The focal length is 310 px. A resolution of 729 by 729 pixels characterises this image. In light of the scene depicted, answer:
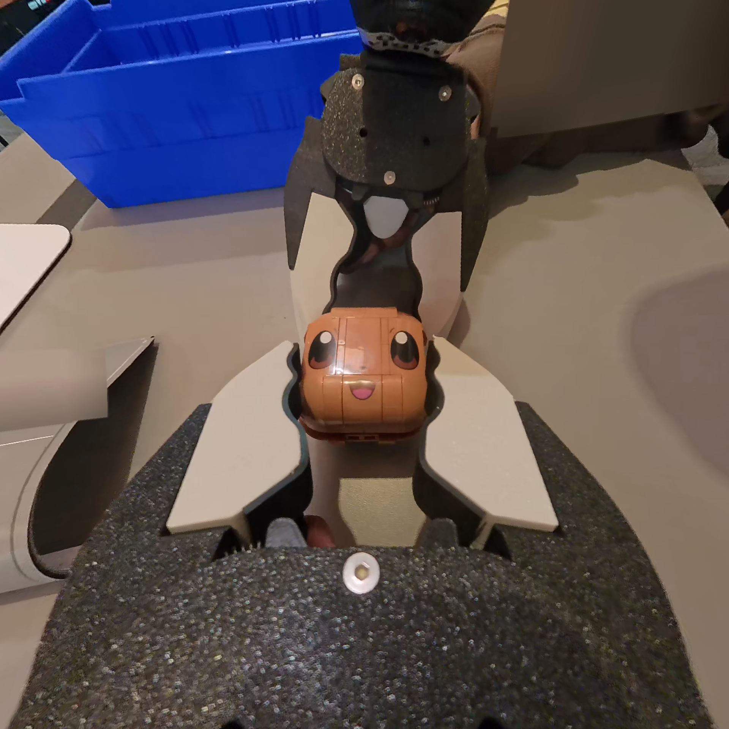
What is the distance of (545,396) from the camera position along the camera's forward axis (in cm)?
18.4

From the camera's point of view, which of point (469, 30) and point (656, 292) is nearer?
point (469, 30)

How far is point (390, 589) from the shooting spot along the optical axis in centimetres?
4.8

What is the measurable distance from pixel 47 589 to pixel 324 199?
234 millimetres

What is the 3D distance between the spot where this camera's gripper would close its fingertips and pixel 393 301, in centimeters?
9.4

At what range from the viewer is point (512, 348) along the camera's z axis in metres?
0.201

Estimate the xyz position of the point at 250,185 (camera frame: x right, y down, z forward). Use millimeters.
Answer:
(-110, -171, 293)

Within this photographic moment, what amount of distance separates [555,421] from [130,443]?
0.839 ft

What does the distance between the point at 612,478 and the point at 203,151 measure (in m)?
0.373

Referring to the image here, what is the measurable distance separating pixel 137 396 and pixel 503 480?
0.229 m

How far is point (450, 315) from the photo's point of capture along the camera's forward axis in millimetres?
170

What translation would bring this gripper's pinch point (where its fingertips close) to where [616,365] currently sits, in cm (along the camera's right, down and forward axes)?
(15.6, 1.0, 4.5)

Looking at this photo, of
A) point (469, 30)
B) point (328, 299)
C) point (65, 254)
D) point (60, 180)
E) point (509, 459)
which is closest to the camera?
point (509, 459)

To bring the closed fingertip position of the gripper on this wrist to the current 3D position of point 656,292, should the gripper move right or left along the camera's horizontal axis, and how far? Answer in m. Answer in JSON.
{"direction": "right", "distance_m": 0.204}

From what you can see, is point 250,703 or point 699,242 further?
point 699,242

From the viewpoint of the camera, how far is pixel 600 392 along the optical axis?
7.17 inches

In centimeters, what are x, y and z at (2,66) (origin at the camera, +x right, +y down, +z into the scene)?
(-27.1, -22.3, 22.9)

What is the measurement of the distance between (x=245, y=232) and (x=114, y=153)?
118mm

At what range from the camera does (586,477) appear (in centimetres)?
6.9

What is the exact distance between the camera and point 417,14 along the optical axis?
0.089 meters

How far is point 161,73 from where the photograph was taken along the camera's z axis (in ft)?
0.690

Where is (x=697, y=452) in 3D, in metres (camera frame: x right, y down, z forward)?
(0.177, 0.047, 0.163)

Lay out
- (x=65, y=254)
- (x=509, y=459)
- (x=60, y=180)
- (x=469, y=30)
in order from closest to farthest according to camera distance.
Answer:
(x=509, y=459), (x=469, y=30), (x=65, y=254), (x=60, y=180)

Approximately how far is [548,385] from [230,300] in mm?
232

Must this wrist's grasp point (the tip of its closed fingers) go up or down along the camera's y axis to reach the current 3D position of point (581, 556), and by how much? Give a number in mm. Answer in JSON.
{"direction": "down", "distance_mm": 44}

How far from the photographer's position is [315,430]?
0.133m

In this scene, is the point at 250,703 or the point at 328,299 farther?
the point at 328,299
